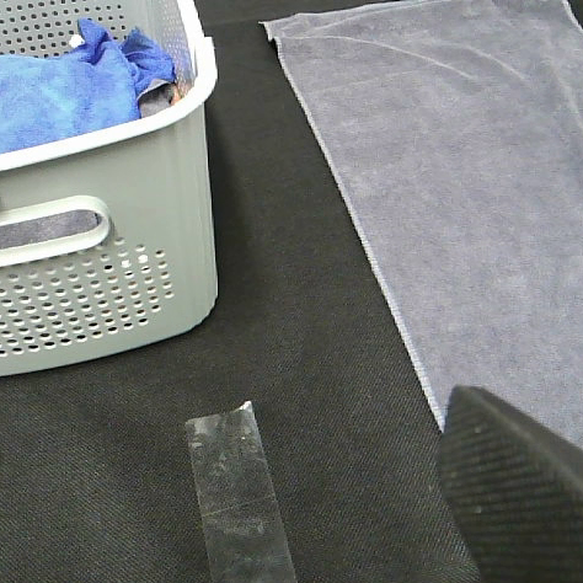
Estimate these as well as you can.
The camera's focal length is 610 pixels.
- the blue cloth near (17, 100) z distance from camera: 438 mm
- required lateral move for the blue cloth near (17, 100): Left
